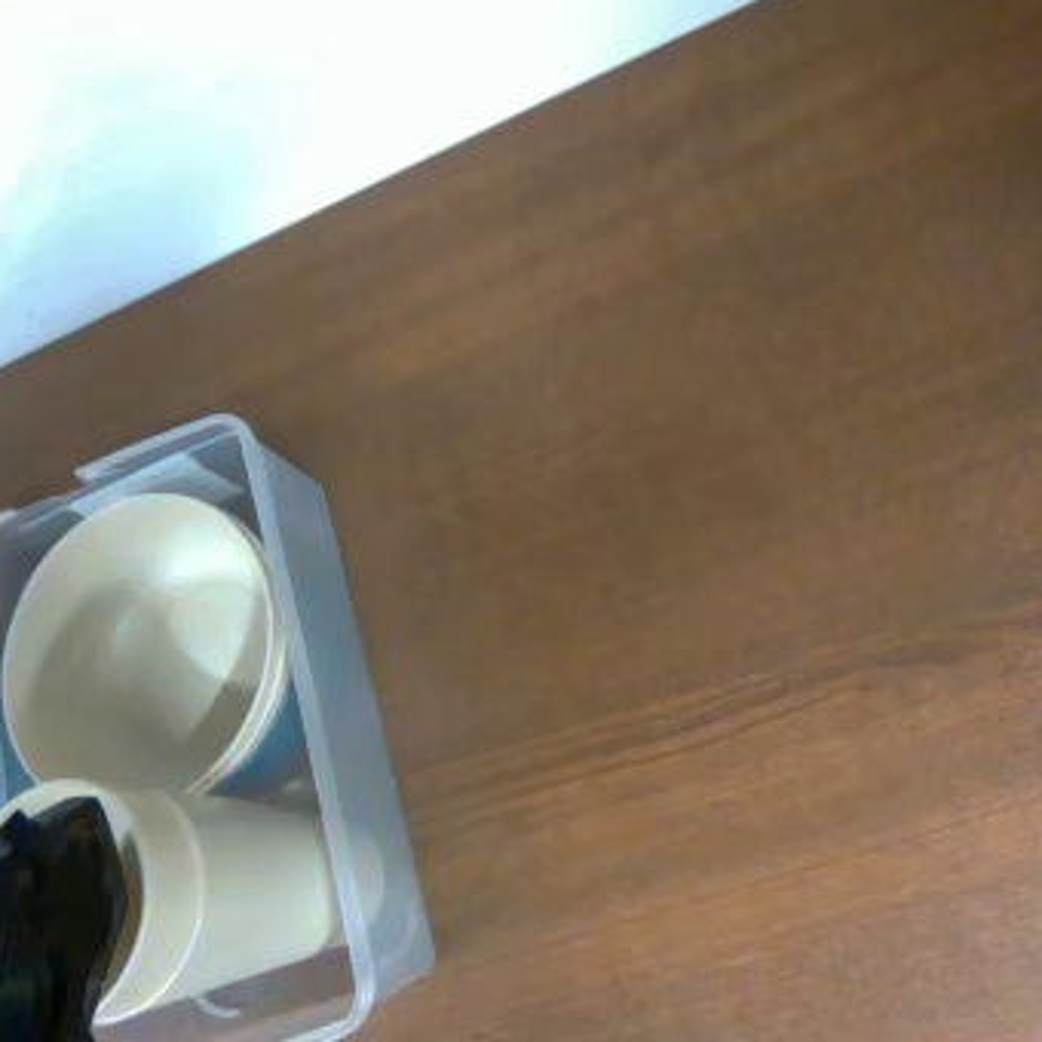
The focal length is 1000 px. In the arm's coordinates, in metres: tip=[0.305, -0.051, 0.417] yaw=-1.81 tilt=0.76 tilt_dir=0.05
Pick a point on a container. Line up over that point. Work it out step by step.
Container: pixel (384, 951)
Where the gripper would land: (830, 804)
Error right in the image ≈ -0.209 m
Error up in the image ≈ -0.068 m
Image right, in the arm's axes = (cos(yaw), sin(yaw)) = (cos(-1.81), sin(-1.81)) = (-0.237, -0.972)
Image up, in the arm's axes = (-sin(yaw), cos(yaw)) = (0.972, -0.237)
Move = error right · image right + error up · image up = -0.209 · (-0.237, -0.972) + (-0.068) · (0.972, -0.237) = (-0.017, 0.219) m
New position = tip + move = (0.305, -0.051) + (-0.017, 0.219) = (0.288, 0.168) m
Length of the move = √((-0.017)² + 0.219²) = 0.220 m
Lined up already (within 0.02 m)? 0.220 ≥ 0.02, so no
